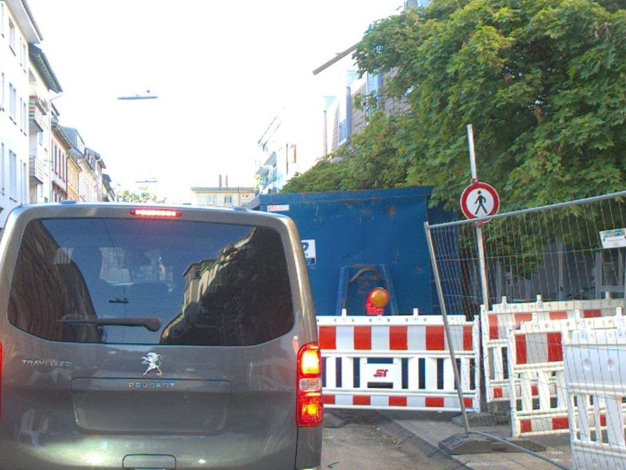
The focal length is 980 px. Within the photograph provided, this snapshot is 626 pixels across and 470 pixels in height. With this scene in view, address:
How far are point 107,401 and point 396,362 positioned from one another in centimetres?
820

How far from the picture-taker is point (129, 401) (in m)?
4.70

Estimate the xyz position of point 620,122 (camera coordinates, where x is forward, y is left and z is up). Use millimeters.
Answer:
(9799, -2945, 1024)

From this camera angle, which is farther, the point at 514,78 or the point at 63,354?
the point at 514,78

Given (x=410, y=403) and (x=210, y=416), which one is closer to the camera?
(x=210, y=416)

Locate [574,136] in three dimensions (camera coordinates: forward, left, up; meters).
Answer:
(9.91, -2.55, 0.91)

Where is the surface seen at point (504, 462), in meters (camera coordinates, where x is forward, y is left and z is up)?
(8.33, -1.60, -1.82)

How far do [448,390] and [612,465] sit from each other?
6.22 m

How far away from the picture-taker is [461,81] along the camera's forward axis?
11.0m

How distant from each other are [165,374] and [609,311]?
7.15 meters

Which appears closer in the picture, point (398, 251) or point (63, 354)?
point (63, 354)

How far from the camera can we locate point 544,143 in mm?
10179

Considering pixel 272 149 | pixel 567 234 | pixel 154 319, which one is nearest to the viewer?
pixel 154 319

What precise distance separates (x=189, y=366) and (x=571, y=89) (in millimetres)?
6775

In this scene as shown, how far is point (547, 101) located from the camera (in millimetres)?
12903

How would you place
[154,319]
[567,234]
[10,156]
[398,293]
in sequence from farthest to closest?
[10,156]
[398,293]
[567,234]
[154,319]

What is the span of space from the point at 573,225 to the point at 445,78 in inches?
88.4

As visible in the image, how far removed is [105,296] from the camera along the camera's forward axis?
4.57 meters

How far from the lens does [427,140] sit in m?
12.2

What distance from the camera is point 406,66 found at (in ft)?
41.4

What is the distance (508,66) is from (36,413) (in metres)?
9.02

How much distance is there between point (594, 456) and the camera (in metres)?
7.16

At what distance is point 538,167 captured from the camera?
1014cm
